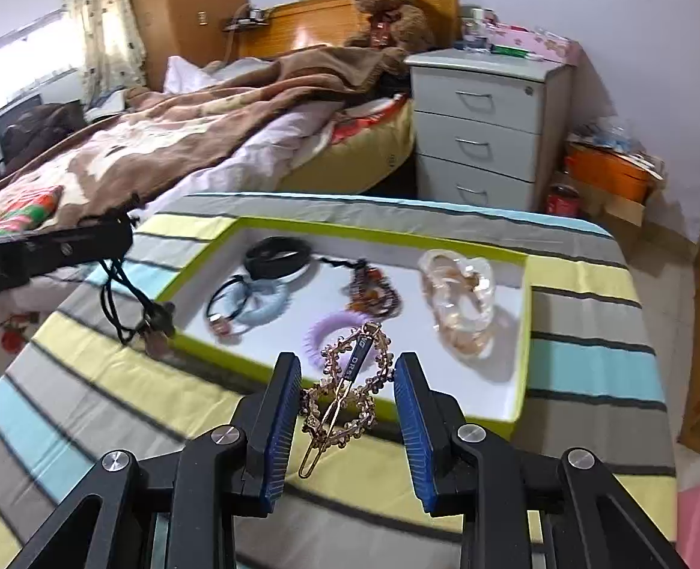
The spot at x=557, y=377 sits twenty-two centimetres from the camera.
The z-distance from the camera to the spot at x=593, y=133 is ninety-seven centimetres.
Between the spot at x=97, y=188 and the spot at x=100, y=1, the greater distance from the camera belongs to the spot at x=100, y=1.
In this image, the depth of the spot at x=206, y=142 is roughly eighty-nine centimetres.
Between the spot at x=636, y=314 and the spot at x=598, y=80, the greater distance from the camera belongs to the spot at x=598, y=80.
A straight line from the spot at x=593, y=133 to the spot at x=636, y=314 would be one hundred seven centimetres long.
